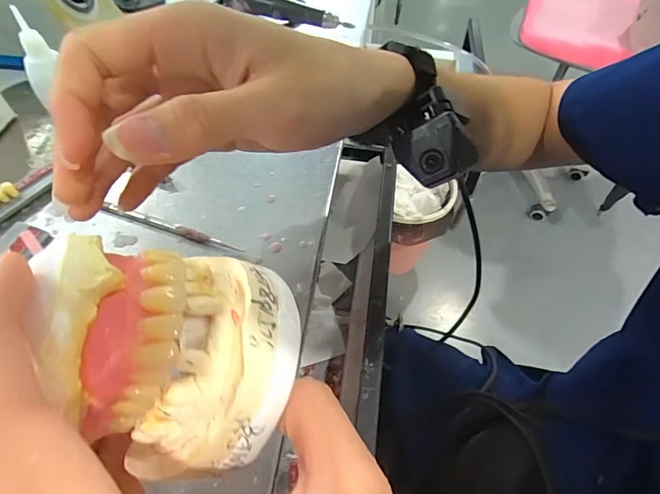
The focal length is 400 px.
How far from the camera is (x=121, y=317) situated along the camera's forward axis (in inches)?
4.09

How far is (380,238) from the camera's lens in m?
0.394

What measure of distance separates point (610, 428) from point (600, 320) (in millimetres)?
1246

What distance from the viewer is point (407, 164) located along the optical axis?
0.641 ft

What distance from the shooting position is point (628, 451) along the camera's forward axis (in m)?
0.313

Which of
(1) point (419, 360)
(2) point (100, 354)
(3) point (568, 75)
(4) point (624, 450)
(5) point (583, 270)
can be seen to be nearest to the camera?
(2) point (100, 354)

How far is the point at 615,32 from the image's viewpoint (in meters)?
1.133

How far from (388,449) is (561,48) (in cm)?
126.0

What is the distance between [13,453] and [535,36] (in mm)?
1402

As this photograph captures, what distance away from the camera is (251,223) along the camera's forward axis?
11.10 inches

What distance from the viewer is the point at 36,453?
0.234 ft

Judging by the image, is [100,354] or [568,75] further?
[568,75]

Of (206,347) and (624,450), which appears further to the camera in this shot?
(624,450)

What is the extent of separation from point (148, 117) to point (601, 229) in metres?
1.642

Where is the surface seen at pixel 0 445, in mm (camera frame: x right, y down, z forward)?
(-57, 34, 70)

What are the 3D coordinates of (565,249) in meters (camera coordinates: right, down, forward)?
(0.832, 0.006, 1.426)

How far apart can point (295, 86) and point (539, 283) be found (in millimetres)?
1477

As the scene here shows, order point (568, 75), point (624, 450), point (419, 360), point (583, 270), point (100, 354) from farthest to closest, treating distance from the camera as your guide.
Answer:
point (583, 270) → point (568, 75) → point (419, 360) → point (624, 450) → point (100, 354)

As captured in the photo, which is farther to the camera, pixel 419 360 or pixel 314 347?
pixel 419 360

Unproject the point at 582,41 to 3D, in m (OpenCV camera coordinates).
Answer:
(0.724, -0.589, 1.141)

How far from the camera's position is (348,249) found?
0.495m

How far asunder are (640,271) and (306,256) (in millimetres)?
1548

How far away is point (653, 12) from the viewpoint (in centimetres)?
90.2
